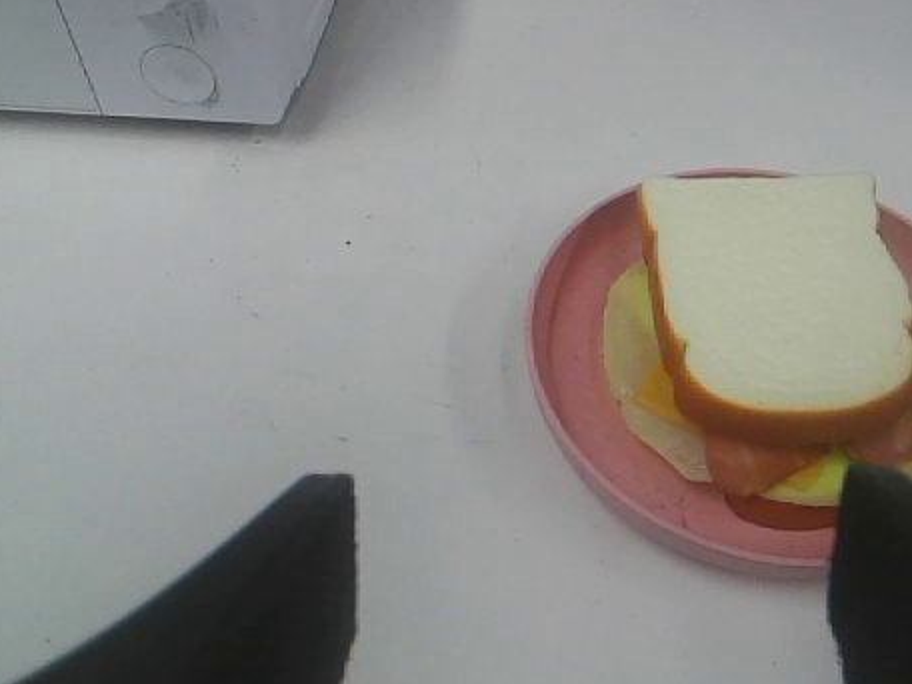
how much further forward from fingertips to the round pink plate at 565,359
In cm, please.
roughly 29.0 centimetres
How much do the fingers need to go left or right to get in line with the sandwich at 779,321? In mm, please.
right 76 millimetres
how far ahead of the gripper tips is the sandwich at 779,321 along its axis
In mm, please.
roughly 251 millimetres
